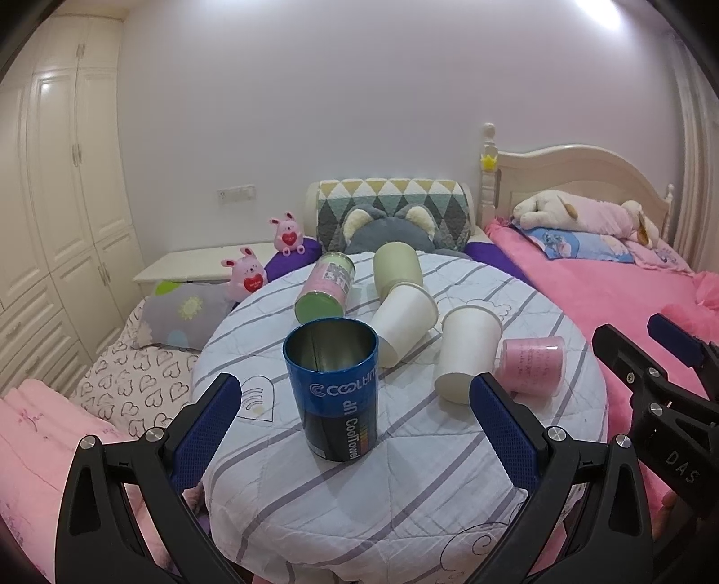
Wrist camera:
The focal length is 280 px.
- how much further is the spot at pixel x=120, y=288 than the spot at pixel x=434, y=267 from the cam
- 34.2 inches
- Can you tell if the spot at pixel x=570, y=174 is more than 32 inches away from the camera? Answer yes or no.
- yes
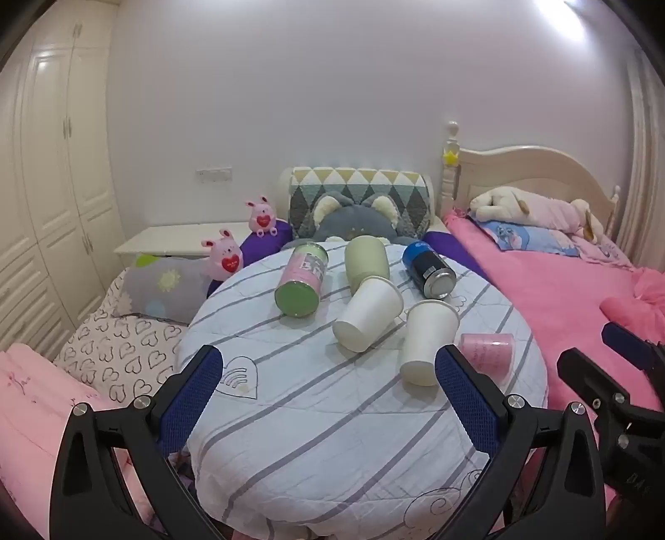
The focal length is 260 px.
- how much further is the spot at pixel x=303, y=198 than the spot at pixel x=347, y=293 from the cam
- 28.1 inches
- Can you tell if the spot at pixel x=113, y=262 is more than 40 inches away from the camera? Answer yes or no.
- yes
